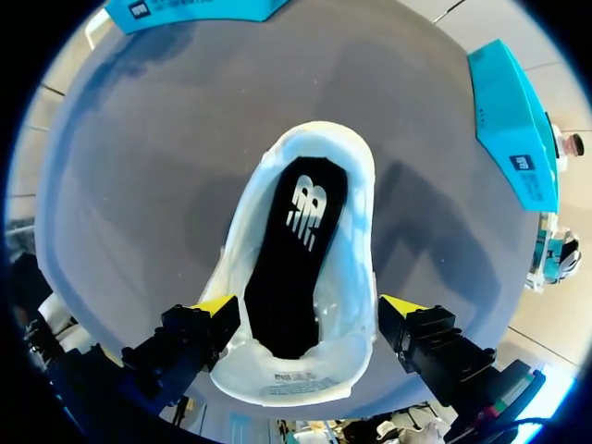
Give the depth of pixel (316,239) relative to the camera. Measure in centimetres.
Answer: 16.1 centimeters
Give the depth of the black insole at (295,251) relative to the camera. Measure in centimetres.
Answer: 16.3 centimeters
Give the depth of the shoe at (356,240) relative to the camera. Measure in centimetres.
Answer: 12.1 centimeters
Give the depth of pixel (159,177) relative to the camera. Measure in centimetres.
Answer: 16.8 centimeters
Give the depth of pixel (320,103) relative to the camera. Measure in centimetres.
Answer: 18.8 centimeters
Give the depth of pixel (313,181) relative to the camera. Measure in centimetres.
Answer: 15.4 centimeters
